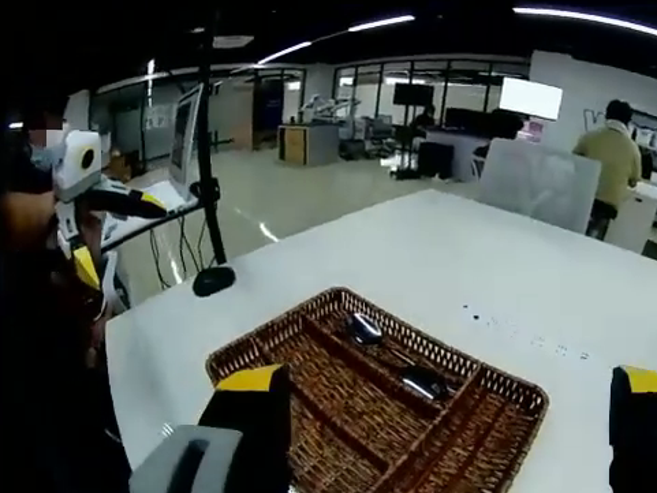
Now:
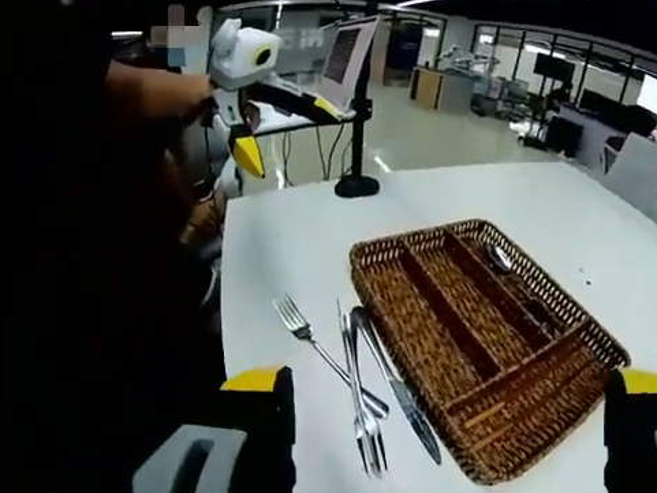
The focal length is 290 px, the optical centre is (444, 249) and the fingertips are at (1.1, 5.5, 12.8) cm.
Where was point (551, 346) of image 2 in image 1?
[447, 409]
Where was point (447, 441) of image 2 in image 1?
out of view
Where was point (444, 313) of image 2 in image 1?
[314, 411]
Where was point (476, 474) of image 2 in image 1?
out of view
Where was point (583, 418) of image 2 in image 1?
[516, 471]
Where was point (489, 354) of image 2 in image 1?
[370, 447]
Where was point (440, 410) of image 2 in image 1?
out of view
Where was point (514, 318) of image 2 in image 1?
[395, 392]
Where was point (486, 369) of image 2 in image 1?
[378, 461]
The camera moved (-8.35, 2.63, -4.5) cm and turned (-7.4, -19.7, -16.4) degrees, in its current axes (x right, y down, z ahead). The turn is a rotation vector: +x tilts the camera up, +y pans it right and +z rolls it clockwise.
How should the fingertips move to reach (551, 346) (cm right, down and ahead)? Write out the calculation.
Match in image 1: (447, 409)
Lens distortion: too large to triangulate
Estimated depth ≈ 31.8 cm
Right of the camera ≈ 12.9 cm
Down from the camera ≈ 11.7 cm
Offset = (right, down, depth) - fingertips = (12.9, 11.7, 31.8) - (1.1, 5.5, 12.8) = (11.8, 6.2, 19.0) cm
Between the fingers? no
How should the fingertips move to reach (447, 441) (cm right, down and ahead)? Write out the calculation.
Match in image 1: out of view, so can't triangulate
Estimated depth ≈ 24.2 cm
Right of the camera ≈ 0.3 cm
Down from the camera ≈ 19.3 cm
Offset = (right, down, depth) - fingertips = (0.3, 19.3, 24.2) - (1.1, 5.5, 12.8) = (-0.8, 13.8, 11.4) cm
Between the fingers? no
